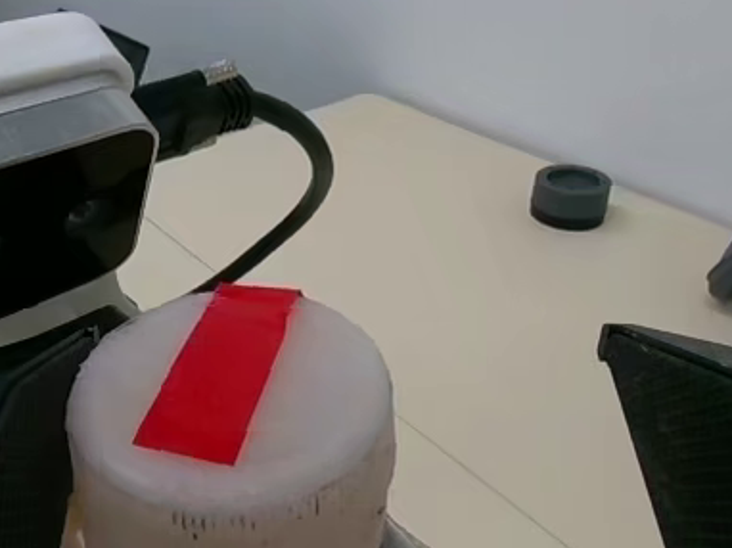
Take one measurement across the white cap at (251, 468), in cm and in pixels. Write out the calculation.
Real size ~ 3.6 cm
Edge pixels: (75, 468), (391, 468)
Size in the image = 391 - 75 = 316 px
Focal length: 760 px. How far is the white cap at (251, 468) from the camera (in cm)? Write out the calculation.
Depth = focal length * real size / size in the image = 760 * 3.6 / 316 = 8.7 cm
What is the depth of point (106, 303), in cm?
15.6
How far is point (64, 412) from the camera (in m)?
0.083
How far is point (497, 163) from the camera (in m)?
0.704
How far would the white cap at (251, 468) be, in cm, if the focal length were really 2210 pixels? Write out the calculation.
Depth = focal length * real size / size in the image = 2210 * 3.6 / 316 = 25.2 cm
